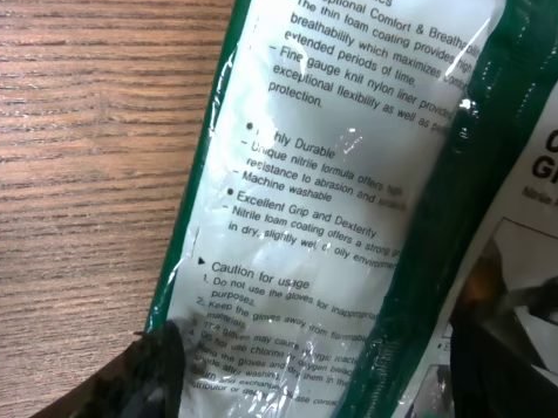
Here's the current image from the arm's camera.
1. in gripper-cam coordinates, is the packet at [346, 191] an up move or a down move?
Needs to go up.
2. At what distance from the camera does the packet at [346, 191] appear? Roughly is fine.
Estimated at 9 centimetres.
